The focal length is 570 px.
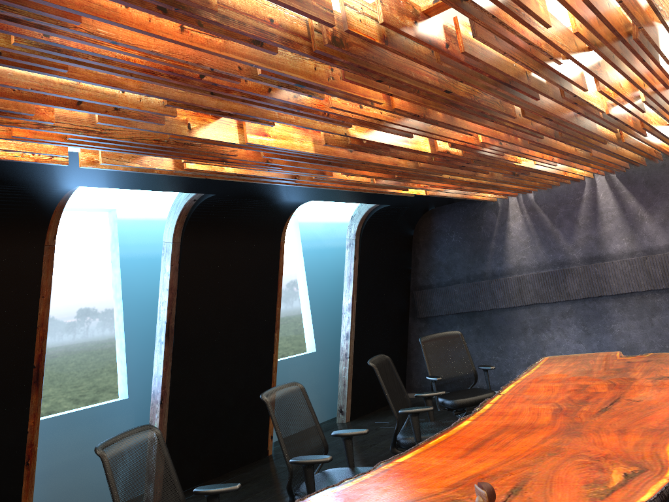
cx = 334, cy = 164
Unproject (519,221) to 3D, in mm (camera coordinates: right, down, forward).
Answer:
(2866, 870, 8867)

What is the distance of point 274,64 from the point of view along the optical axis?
2.84 m

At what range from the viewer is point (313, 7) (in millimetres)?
2372

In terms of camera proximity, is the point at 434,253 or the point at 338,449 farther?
the point at 434,253

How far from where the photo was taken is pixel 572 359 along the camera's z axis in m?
5.98

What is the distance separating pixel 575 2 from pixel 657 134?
3906mm

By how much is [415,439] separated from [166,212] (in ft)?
14.6

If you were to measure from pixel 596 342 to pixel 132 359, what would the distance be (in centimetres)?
619

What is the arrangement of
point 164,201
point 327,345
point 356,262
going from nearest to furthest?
point 164,201
point 356,262
point 327,345

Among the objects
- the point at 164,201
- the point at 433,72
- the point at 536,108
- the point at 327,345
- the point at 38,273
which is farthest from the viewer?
the point at 327,345

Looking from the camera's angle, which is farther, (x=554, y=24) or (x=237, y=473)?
(x=237, y=473)

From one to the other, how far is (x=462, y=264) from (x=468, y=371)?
2.93 metres

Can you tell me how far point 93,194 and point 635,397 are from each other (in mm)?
5958

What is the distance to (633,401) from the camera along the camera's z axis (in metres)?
3.87

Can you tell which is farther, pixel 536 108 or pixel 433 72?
pixel 536 108

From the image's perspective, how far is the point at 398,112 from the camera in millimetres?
3827

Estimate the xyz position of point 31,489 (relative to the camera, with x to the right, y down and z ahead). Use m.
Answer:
(-2.69, 2.88, 5.09)

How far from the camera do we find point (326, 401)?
9.07 metres

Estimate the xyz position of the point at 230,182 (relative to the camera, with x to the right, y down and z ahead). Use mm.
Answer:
(-1008, 172, 5575)

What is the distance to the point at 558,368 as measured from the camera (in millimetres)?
5606

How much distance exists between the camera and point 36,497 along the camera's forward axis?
222 inches

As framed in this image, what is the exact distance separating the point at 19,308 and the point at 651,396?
16.6ft

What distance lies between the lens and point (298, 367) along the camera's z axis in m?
8.80
